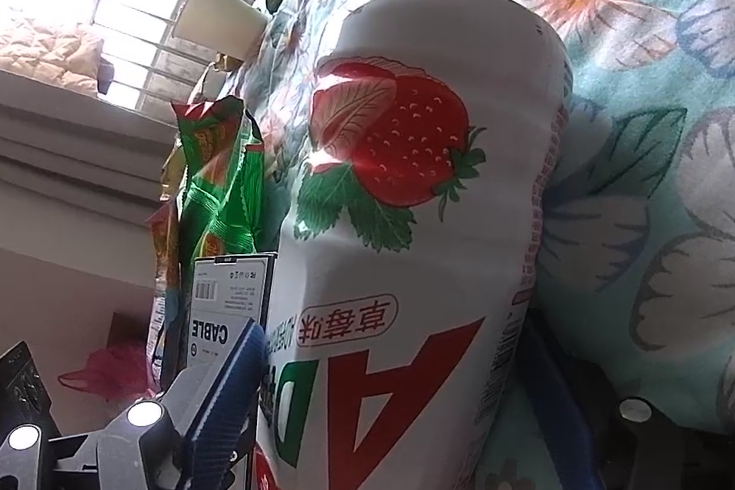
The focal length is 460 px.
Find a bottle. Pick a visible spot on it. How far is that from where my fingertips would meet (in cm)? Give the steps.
Where the fingertips would meet: at (389, 336), depth: about 12.9 cm
Bottle: at (413, 224), depth: about 7.9 cm
Forward = object depth - fingertip depth = 7.9 - 12.9 = -5.0 cm
Right of the fingertips: about 0.4 cm
Down from the fingertips: about -3.4 cm
Distance = sqrt(forward^2 + right^2 + down^2) = sqrt((-5.0)^2 + 0.4^2 + (-3.4)^2) = 6.1 cm
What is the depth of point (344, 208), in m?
0.081
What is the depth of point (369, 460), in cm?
8.1
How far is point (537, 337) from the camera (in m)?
0.094
